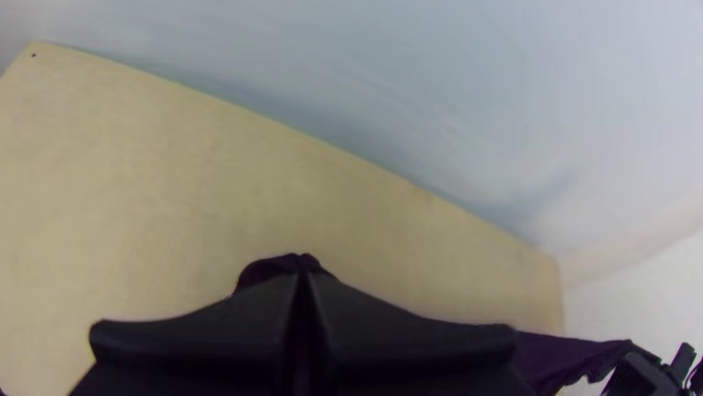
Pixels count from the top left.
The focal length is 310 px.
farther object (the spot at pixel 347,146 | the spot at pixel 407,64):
spot at pixel 347,146
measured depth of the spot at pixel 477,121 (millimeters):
383
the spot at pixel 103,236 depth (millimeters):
195
